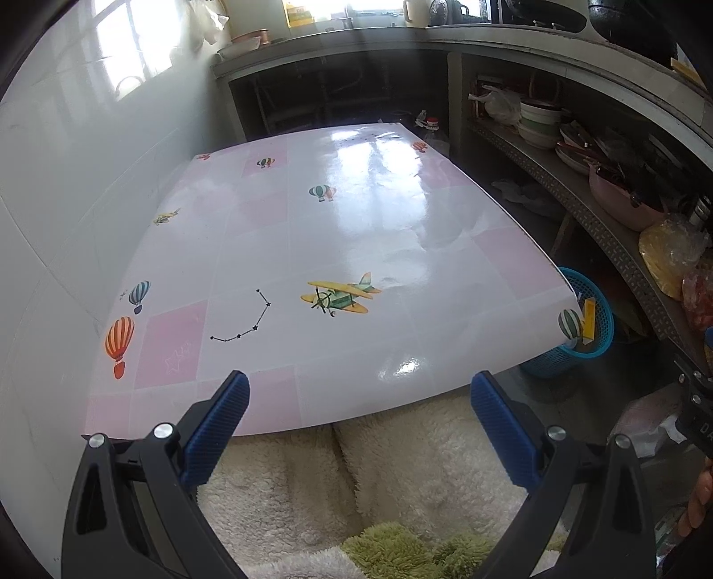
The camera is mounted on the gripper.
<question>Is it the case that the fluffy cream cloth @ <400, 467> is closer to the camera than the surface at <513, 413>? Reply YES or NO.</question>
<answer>NO</answer>
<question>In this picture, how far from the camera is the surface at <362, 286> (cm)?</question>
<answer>Depth: 24.6 cm.</answer>
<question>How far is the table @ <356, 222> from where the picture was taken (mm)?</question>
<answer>Maybe 306 mm.</answer>
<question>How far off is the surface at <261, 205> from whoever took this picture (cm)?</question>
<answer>36.4 cm.</answer>
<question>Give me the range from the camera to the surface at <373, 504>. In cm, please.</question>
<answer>Maybe 17.9 cm.</answer>
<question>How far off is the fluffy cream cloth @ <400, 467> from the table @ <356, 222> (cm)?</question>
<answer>Straight line: 25.3 cm.</answer>
